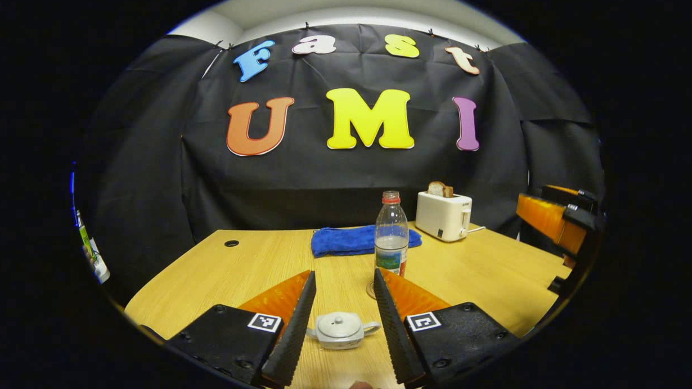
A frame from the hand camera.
If I'm looking through this camera, how far away is the wooden table at (259, 263)?
~40.4cm
What's the distance from my viewpoint to the blue towel at (354, 240)?
~51.4cm
Tell me how far into the scene pixel (359, 236) sits, measured from the camera.
~54.2cm
